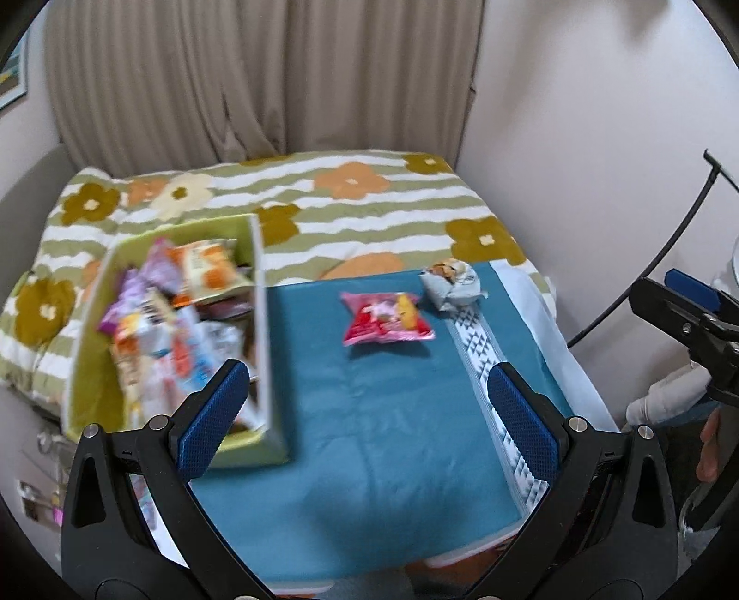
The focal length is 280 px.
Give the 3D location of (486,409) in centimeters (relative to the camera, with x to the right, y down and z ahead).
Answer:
(15.5, 16.0, 32.8)

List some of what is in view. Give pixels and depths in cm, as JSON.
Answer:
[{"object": "open green box", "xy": [261, 295], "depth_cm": 29.2}, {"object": "teal cloth", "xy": [369, 415], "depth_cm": 31.4}, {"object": "crumpled pale blue-grey packet", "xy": [450, 283], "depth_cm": 40.4}, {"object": "green-striped floral duvet", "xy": [369, 208], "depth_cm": 95.2}, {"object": "orange-and-white bag", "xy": [207, 273], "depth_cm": 29.9}]

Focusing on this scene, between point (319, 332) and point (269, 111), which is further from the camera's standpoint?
point (269, 111)

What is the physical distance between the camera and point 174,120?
0.940 m

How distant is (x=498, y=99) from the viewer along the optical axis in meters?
0.993

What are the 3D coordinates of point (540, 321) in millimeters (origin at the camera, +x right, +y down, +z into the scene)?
(282, 55, 406)

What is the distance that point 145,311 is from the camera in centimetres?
25.5

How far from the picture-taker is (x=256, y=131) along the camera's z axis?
1.041m

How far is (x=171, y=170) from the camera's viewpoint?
1.116 meters

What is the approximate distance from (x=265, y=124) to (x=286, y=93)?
180mm

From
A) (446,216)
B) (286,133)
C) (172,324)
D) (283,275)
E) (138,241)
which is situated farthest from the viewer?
(286,133)

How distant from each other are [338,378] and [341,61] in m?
1.306

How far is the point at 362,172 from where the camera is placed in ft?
3.647

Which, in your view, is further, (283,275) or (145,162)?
(145,162)

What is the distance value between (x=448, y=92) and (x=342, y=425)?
1.505m

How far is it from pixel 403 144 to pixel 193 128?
107.5cm

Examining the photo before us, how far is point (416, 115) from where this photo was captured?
4.141ft

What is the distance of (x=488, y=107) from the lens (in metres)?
1.073
